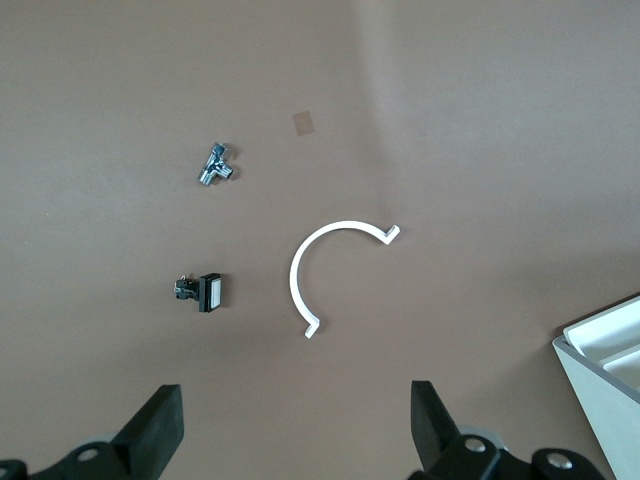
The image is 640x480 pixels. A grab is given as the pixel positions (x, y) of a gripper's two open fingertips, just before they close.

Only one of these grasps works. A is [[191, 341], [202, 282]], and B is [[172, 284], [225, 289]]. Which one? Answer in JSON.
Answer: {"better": "B", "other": "finger_hits_object"}

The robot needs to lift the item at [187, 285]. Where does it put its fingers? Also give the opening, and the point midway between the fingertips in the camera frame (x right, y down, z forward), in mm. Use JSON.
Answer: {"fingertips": [[168, 288], [229, 293]], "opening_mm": 88, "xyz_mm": [-177, 67, 553]}

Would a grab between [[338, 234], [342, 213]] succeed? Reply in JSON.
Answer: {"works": false, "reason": "misses"}

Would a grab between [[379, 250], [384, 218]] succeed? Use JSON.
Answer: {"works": true}

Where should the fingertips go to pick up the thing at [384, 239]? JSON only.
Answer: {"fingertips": [[380, 221], [380, 246]]}

